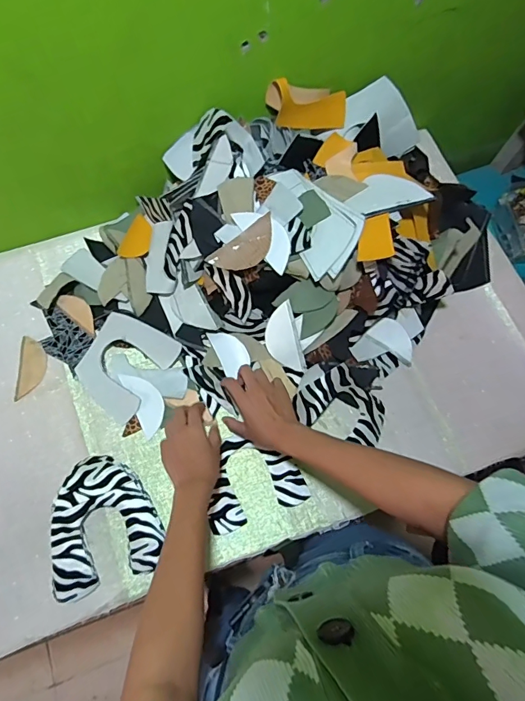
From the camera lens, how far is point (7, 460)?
24.92 inches

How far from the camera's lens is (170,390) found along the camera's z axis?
67.6 centimetres

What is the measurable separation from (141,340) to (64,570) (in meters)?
0.33

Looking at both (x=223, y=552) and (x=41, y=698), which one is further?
(x=41, y=698)

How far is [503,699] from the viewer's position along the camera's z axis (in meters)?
0.21

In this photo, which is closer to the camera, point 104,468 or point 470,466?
point 104,468

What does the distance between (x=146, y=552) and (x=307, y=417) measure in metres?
0.29

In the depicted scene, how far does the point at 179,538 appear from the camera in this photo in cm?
46.8

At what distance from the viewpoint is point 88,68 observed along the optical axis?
0.53 metres

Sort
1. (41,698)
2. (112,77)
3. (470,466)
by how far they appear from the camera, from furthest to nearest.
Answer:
(41,698) → (470,466) → (112,77)

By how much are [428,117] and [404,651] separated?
82.8cm

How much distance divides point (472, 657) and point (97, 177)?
0.74 m

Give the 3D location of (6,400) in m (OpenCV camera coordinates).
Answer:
(-0.405, 0.079, 0.668)

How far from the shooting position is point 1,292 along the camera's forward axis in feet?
2.34

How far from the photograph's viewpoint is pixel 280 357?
27.14 inches

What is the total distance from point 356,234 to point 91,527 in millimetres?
568

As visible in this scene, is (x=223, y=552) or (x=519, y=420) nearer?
(x=223, y=552)

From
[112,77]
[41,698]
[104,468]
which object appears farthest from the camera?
[41,698]

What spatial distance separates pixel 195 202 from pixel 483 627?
0.60 meters

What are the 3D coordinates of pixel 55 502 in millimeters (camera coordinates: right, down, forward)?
(-290, 212, 600)

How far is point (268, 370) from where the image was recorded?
27.27 inches

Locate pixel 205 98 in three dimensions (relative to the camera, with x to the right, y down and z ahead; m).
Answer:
(-0.083, -0.362, 0.616)

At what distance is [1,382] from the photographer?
67.6 cm
